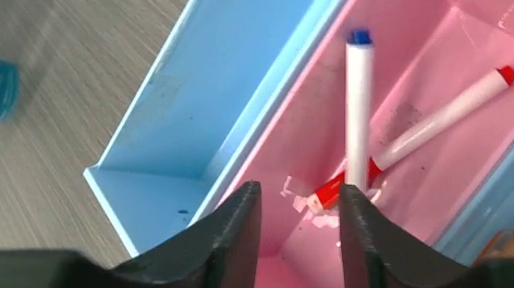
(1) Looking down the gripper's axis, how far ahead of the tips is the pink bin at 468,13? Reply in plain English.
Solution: Measured along the approach axis, the fingertips are short of the pink bin at 468,13 by 0.088 m.
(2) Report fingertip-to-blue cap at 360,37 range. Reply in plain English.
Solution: The gap from the gripper tips to the blue cap at 360,37 is around 0.064 m.
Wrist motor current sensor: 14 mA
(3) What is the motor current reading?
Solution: The wrist motor current reads 14 mA.
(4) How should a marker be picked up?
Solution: Grip gently around its barrel.
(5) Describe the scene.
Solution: A dark two-fingered gripper is above a pink bin containing white marker-like objects, one with a blue end and one with red ends. A light blue bin sits beside it on a wood-grain surface. Part of a teal object shows at the left edge.
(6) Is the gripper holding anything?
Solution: The gripper's fingers are apart and nothing appears to be held between them.
